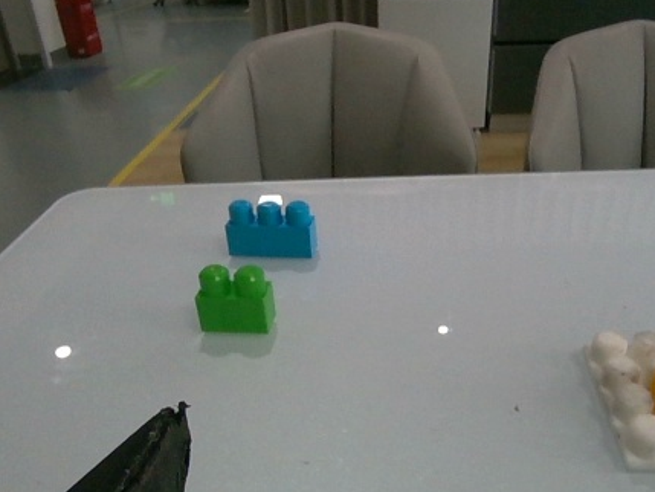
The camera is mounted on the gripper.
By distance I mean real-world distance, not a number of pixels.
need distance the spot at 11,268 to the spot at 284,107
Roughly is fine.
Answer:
52 cm
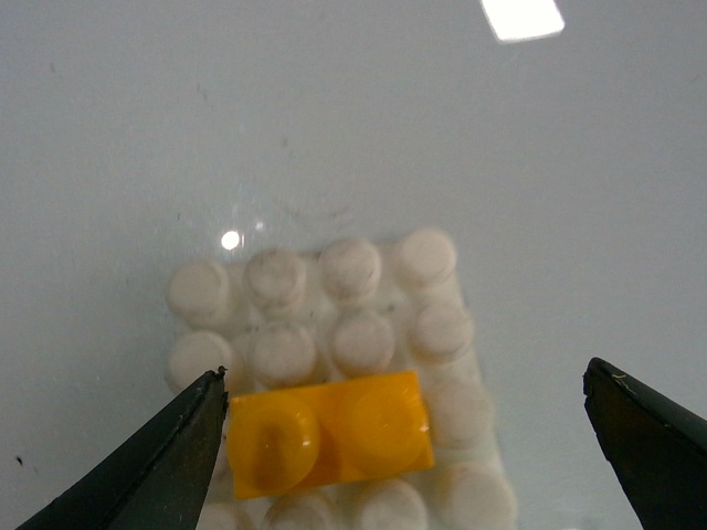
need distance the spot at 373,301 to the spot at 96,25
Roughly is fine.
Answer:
26 cm
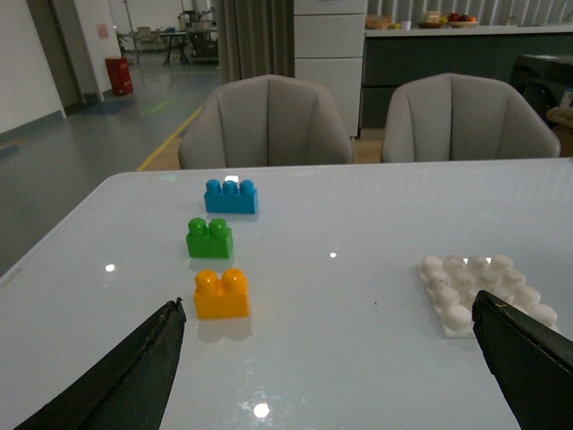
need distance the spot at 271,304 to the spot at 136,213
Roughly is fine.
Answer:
38 cm
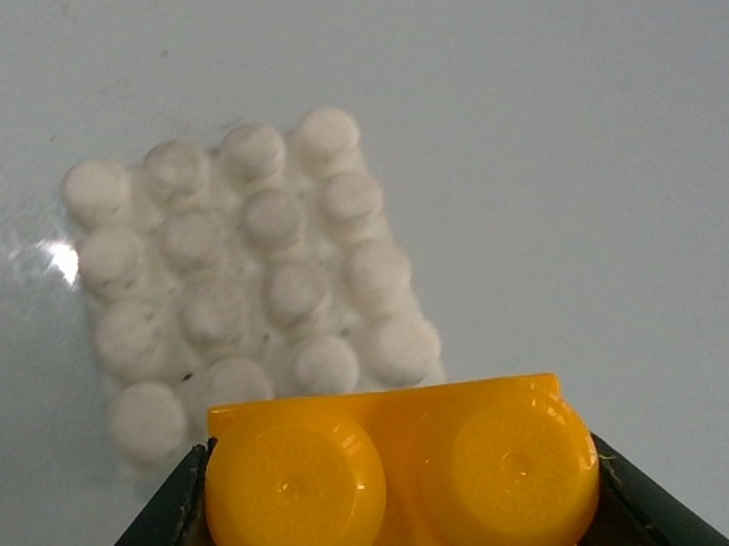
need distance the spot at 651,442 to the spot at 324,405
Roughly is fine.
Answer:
21 cm
